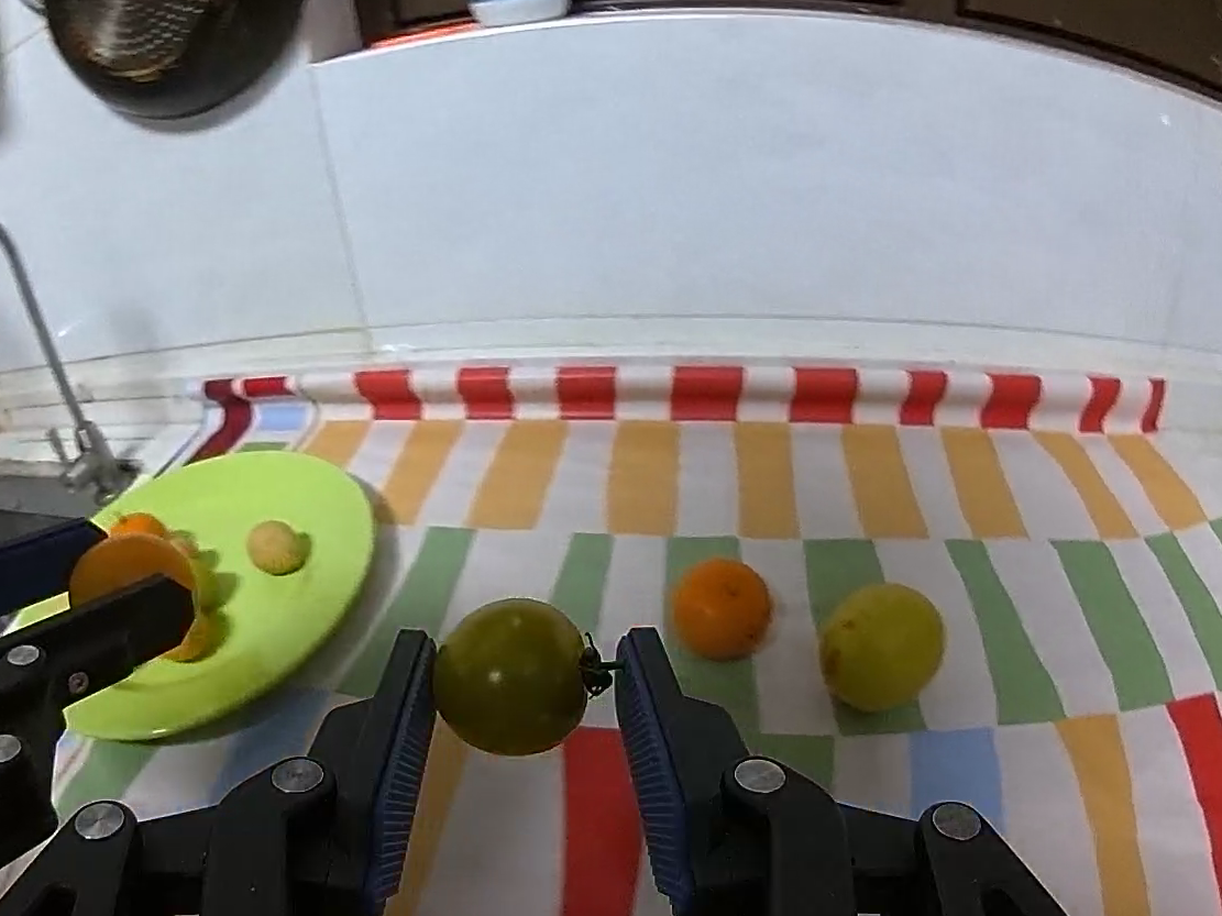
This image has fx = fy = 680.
Under the convention that brightness falls off with distance from the lens in a depth image, which object shows up more brightly, the yellow-green fruit at (x=880, y=644) or the green tomato at (x=512, y=674)?
(A) the yellow-green fruit (B) the green tomato
Answer: B
In the camera image, the yellow-green fruit at (x=880, y=644) is present on which side of the green tomato at (x=512, y=674): left or right?
(A) left (B) right
Answer: B
If the green tomato at (x=512, y=674) drifted to the right in the image, would it gain clearance from the yellow-green fruit at (x=880, y=644)?
(A) yes (B) no
Answer: B
